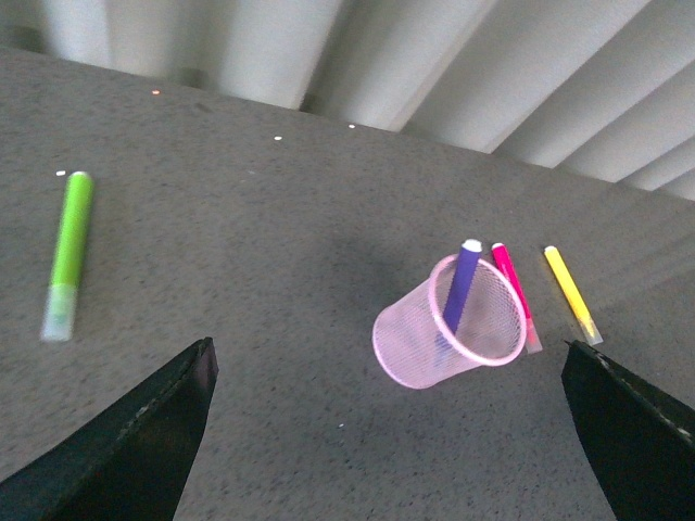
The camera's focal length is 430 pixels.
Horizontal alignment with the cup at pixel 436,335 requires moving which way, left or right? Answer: right
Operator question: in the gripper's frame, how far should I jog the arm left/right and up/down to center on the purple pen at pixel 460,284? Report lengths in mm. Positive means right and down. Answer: (+81, +113)
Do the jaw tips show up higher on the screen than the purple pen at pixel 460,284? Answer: no
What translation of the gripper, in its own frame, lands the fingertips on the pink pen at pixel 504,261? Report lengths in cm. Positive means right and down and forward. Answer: (+17.6, +17.8, +36.4)
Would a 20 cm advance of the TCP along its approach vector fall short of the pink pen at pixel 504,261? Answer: yes
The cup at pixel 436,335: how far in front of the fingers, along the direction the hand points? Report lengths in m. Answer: 0.165
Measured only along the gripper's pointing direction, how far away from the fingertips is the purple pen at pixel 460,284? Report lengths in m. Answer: 0.209
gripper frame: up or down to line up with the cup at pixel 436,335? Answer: down
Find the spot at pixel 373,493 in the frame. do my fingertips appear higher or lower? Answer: higher
